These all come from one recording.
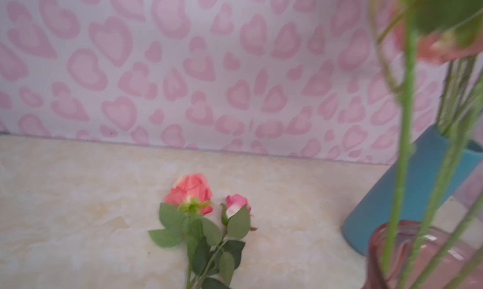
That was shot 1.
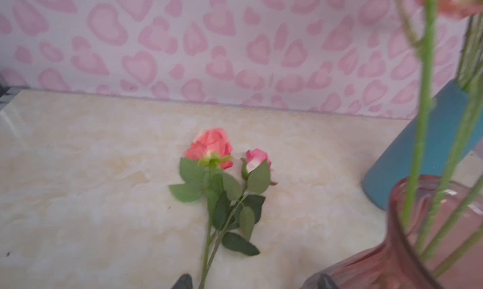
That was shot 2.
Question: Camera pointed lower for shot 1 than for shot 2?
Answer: No

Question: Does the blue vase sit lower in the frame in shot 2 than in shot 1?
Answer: No

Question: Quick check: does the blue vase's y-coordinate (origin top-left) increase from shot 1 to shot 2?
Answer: No

